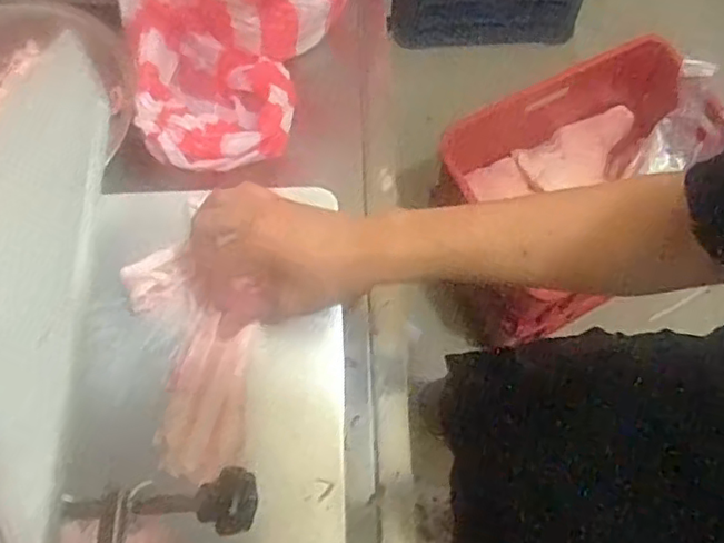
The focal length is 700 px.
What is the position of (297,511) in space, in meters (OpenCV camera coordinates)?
(-0.047, 0.180, 0.567)

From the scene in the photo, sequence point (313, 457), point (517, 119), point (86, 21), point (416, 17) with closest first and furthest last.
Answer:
point (313, 457) → point (86, 21) → point (517, 119) → point (416, 17)

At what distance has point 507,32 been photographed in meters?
1.77

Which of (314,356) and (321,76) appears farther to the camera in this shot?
(321,76)

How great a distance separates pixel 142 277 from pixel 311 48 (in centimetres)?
45.9

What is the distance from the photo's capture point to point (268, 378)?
59.0 centimetres

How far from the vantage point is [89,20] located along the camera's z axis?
869 mm

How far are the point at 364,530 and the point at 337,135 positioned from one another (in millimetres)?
549

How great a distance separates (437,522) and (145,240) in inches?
40.52

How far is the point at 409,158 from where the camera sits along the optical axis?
5.771 feet

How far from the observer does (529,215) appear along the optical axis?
0.52 metres

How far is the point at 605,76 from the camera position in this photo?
1.33 metres

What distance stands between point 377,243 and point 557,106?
1.01 meters

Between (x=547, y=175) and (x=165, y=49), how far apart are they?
0.83m

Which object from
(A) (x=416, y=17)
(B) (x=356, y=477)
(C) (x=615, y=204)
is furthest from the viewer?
(A) (x=416, y=17)

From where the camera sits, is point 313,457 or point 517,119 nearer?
point 313,457

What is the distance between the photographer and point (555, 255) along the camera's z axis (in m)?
0.52

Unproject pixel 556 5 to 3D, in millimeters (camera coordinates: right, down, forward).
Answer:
(489, -668, 1650)

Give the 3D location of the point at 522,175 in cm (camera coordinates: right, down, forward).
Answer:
(32.6, -19.6, 137.8)

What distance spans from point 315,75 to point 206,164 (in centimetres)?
24.0

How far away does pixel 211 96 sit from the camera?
91.3cm

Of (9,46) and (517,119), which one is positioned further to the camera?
(517,119)

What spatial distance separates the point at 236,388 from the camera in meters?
0.58
